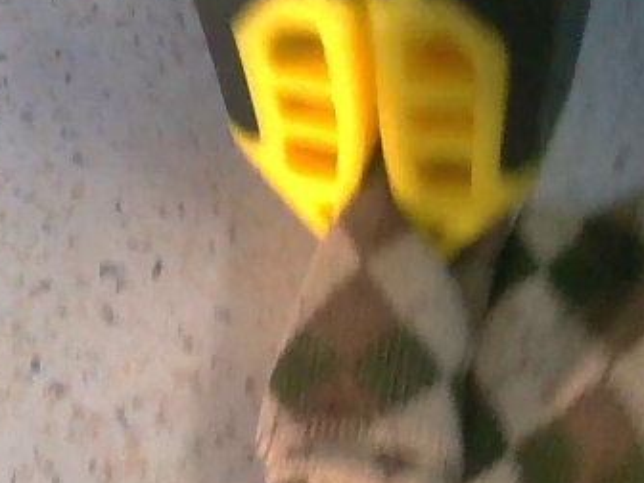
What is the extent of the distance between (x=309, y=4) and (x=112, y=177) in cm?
8.1

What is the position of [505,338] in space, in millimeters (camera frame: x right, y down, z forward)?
(37, 20, 159)

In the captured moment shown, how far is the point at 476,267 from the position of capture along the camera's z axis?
15.6 centimetres

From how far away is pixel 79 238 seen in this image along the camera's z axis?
167 millimetres

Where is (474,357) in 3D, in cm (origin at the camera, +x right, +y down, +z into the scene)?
(3.0, 2.4, 15.5)

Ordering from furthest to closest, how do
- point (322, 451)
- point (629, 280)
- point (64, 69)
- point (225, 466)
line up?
1. point (64, 69)
2. point (629, 280)
3. point (225, 466)
4. point (322, 451)

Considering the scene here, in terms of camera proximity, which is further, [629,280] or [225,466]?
[629,280]

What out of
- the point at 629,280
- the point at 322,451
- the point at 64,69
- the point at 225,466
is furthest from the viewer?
the point at 64,69

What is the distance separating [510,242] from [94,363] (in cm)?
9.3

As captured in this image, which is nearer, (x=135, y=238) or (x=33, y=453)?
(x=33, y=453)

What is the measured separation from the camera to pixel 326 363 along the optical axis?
0.424 ft

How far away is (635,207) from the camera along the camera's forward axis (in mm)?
179

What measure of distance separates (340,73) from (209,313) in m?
0.064

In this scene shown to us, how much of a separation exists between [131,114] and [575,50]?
111 mm

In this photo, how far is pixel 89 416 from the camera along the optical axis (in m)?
0.146

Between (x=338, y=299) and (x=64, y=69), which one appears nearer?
(x=338, y=299)

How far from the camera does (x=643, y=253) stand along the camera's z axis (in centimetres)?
16.9

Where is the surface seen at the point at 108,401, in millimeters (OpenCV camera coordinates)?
(-44, 33, 148)

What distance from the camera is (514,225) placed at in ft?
0.565

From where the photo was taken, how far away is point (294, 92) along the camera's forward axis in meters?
0.129

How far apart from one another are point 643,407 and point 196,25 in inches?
5.57

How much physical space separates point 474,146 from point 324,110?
0.086 feet

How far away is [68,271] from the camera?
0.162m
